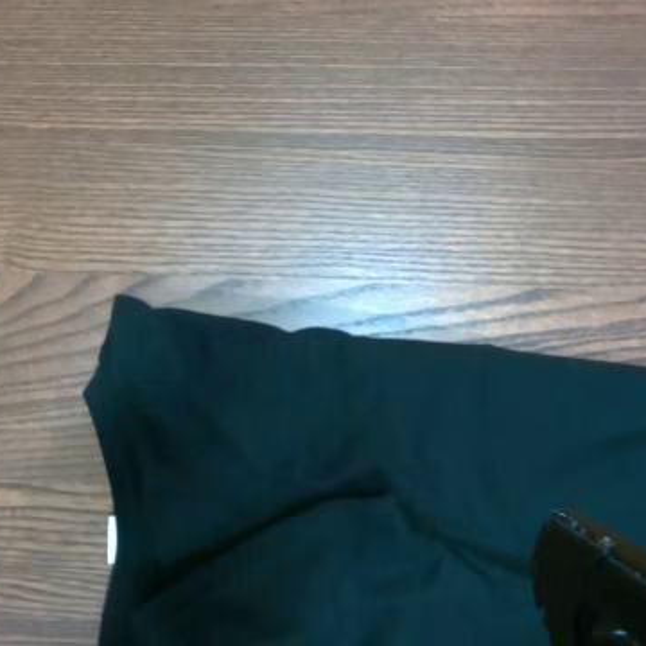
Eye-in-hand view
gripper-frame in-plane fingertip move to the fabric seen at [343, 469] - 4.4 cm to the right / 14.3 cm down
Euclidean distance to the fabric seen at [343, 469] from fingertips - 23.8 cm
